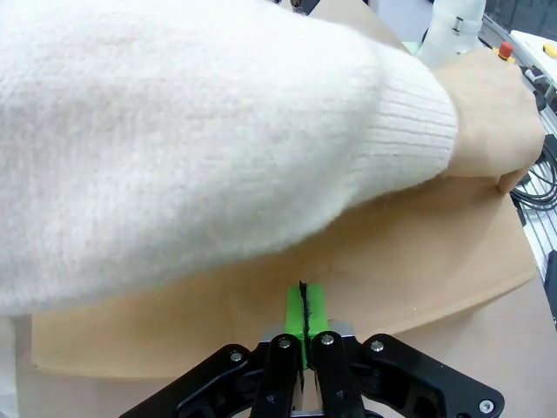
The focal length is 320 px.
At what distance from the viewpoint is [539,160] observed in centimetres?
50.0

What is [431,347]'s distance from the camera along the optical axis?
23.9 centimetres

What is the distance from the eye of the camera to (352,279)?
6.82 inches

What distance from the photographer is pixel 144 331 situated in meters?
0.16

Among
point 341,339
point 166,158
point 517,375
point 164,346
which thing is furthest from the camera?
point 517,375

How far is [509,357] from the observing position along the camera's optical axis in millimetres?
222

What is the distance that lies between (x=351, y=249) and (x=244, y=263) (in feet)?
0.21

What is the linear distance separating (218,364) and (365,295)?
4.03 inches

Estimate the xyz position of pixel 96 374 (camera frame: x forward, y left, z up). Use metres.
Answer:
(0.151, 0.109, -0.098)

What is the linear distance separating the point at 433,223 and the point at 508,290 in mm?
70

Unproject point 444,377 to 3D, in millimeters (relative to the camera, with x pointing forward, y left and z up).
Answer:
(74, -49, -48)

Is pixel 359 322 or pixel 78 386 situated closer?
pixel 359 322

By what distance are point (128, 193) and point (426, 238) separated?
0.17 metres

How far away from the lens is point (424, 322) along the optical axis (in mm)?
158

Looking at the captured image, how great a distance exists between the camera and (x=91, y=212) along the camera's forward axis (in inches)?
2.75

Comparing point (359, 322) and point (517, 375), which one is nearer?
point (359, 322)

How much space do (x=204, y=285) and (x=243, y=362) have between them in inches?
3.54

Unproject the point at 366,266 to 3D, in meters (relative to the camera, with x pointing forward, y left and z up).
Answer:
(0.176, -0.052, -0.032)

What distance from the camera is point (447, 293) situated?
0.16 m

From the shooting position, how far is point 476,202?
0.19m

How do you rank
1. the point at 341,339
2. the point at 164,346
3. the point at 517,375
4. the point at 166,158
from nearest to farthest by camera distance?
the point at 166,158 → the point at 341,339 → the point at 164,346 → the point at 517,375
